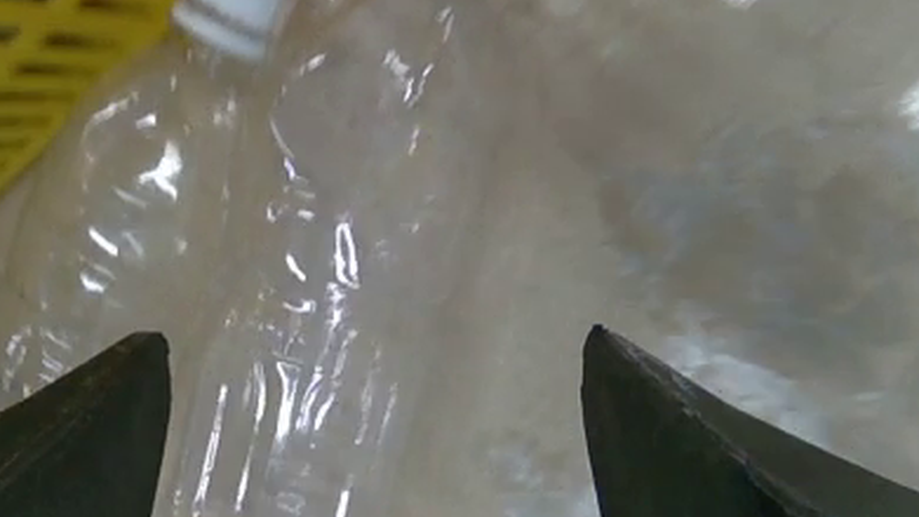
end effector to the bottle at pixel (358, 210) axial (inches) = 3.4
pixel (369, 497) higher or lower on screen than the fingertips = lower
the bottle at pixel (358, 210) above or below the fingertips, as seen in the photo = above
